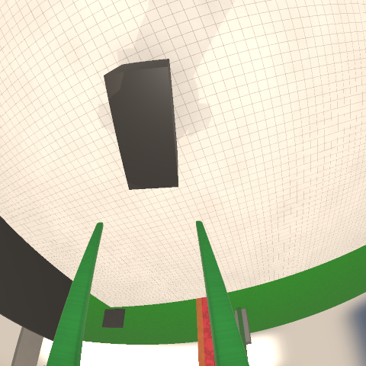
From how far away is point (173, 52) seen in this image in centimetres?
16.8

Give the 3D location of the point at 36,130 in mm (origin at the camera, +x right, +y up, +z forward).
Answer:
(-162, 59, 203)

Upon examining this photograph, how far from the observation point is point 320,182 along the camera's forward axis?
261 millimetres

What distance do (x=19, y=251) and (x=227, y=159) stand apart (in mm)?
581

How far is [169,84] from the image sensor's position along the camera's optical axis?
0.437 feet

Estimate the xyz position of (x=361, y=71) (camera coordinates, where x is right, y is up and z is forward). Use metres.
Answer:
(0.201, 0.122, 0.168)

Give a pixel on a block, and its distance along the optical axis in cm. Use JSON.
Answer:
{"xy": [145, 123], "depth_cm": 14.9}

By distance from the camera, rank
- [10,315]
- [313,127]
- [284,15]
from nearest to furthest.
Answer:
1. [284,15]
2. [313,127]
3. [10,315]

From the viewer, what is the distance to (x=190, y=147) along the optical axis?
226 mm

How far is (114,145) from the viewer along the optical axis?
0.728 feet

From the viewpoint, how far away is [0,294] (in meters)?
0.36

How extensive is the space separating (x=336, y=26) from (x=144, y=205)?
0.30 meters

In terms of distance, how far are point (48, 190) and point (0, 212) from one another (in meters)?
0.14

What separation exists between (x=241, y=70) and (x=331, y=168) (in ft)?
0.58

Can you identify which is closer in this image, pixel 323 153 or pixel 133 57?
pixel 133 57

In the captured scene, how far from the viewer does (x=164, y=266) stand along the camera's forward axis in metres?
0.36

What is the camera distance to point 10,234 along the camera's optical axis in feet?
1.49

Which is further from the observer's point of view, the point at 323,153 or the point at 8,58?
the point at 323,153
